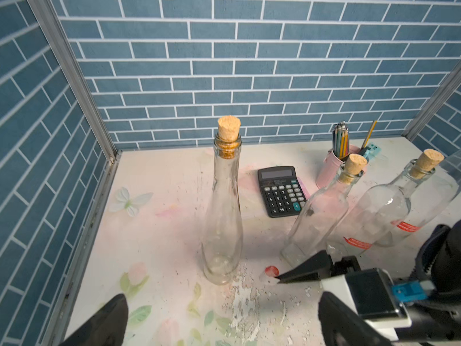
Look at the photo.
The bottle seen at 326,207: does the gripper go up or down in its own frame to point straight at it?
To aim directly at the bottle seen at 326,207, the end effector must shift, in its own frame, down.
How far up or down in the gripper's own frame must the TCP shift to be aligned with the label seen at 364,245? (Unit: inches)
The gripper's vertical error to the label seen at 364,245, expressed in its own frame, is 7.3 inches down.
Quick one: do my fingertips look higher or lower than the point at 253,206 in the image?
The fingertips are lower in the image.
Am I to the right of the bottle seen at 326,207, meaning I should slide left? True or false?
false
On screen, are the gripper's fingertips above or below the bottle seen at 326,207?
In the picture, the gripper's fingertips are below the bottle seen at 326,207.
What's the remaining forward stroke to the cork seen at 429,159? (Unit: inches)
Approximately 7.3 inches.
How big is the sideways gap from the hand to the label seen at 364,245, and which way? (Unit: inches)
11.1 inches right to line up with the label seen at 364,245.
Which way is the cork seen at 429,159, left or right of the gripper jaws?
Should be right.
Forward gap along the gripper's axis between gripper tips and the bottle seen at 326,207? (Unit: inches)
I'd say 7.7 inches.
